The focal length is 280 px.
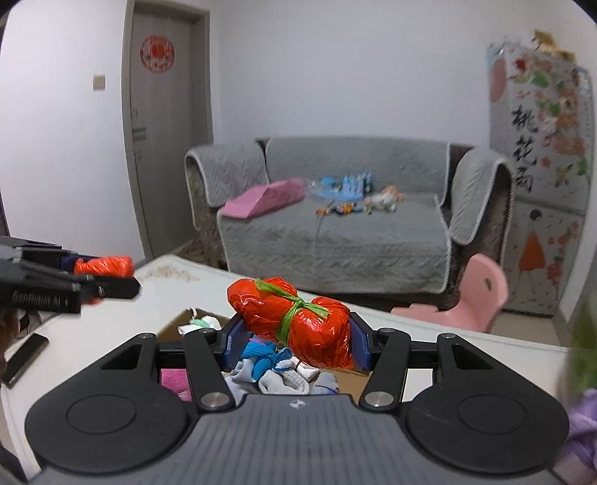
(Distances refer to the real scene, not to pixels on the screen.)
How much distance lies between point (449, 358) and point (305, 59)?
199.2 cm

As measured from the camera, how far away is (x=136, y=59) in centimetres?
127.7

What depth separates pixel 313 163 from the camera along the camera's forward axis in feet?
5.498

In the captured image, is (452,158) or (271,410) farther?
(452,158)

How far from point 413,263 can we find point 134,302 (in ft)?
3.187

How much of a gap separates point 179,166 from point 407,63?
1.735 meters

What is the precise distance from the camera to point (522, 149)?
2.697 feet

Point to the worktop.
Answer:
(471, 336)

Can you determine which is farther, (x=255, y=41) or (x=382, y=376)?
(x=255, y=41)

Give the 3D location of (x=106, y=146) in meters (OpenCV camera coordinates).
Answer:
(-1.120, -0.633, 1.260)

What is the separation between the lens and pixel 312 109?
5.489ft

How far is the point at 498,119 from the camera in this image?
0.988m

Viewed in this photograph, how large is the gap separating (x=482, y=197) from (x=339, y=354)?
0.981m

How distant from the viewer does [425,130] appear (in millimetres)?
1411

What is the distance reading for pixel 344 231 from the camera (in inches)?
45.93

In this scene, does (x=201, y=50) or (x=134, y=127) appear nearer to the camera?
(x=134, y=127)

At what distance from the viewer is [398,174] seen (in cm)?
145.4

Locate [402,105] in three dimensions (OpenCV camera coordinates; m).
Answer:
(0.635, -0.897, 1.413)
